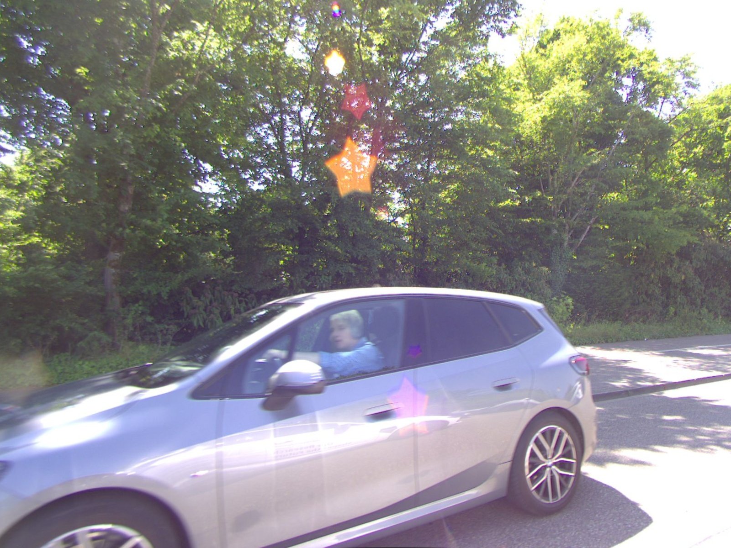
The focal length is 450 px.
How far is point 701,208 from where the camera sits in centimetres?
1970

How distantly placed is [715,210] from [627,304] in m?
8.75

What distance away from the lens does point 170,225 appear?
9363 millimetres

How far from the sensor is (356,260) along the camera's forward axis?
12.4 m

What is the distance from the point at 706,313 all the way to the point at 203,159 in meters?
18.6

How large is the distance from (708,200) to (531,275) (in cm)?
1430

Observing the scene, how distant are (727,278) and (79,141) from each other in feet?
83.4

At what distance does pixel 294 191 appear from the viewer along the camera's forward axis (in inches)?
392

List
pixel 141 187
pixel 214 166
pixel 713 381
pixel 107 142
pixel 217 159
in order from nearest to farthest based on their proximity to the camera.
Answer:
pixel 713 381
pixel 107 142
pixel 141 187
pixel 217 159
pixel 214 166

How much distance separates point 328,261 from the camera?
416 inches

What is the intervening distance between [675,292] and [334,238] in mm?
14930

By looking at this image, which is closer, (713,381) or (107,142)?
(713,381)

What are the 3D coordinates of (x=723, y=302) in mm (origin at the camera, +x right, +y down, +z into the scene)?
(17014, 1331, 20256)

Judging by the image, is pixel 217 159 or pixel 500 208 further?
pixel 500 208

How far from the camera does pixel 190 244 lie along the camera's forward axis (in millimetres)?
9361

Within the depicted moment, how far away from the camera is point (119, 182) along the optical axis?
9035 mm

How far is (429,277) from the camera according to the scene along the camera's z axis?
1395 centimetres

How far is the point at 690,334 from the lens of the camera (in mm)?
14140

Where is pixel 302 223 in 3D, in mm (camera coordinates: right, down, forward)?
(-1435, -1115, 10564)

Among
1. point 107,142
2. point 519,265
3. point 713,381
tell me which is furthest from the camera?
point 519,265

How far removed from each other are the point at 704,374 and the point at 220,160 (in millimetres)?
11153

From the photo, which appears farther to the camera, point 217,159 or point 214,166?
point 214,166

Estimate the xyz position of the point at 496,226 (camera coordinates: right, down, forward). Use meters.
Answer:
(4.80, -1.67, 16.13)
